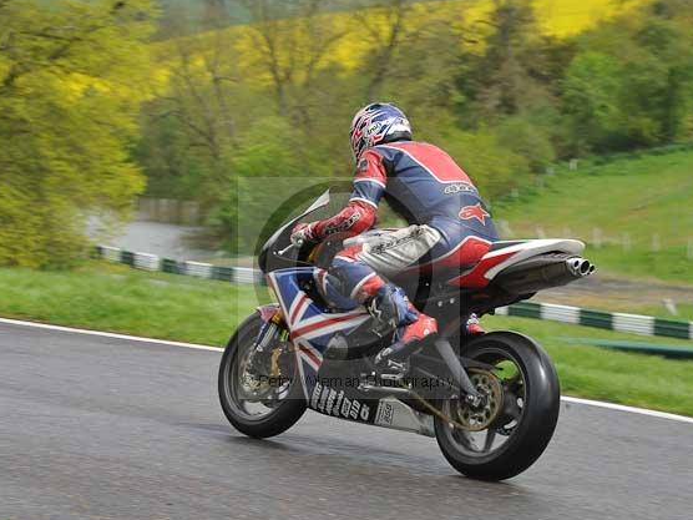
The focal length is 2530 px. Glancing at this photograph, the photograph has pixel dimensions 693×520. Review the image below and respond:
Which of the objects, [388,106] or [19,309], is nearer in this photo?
[388,106]

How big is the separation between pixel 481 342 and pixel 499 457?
0.72 metres

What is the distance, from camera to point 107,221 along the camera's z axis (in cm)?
6143

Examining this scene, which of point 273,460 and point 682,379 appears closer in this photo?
point 273,460

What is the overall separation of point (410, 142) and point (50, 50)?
4678 centimetres

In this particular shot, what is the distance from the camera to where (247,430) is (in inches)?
583

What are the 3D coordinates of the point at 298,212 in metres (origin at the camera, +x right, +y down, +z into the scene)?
(-0.28, -0.28, 14.88)

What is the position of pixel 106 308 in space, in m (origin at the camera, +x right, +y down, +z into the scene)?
(-2.45, 0.50, 25.83)

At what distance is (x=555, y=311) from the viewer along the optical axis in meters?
40.6

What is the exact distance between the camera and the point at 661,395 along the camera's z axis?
20002mm

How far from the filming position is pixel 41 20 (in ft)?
197

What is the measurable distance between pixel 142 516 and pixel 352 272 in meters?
2.94

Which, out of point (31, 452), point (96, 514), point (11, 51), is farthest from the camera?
point (11, 51)

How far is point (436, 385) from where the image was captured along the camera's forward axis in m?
13.1

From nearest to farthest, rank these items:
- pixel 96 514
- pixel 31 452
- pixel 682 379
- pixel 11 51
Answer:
pixel 96 514
pixel 31 452
pixel 682 379
pixel 11 51

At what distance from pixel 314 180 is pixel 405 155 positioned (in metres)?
1.72

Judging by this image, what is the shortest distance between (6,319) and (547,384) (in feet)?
44.5

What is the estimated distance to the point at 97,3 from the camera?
60296mm

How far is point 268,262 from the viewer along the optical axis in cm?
1497

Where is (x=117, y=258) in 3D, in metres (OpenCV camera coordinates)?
(-6.52, -0.04, 72.07)

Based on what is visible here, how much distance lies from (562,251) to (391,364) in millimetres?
1410

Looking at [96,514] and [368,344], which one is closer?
[96,514]

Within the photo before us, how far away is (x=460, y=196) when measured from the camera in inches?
523
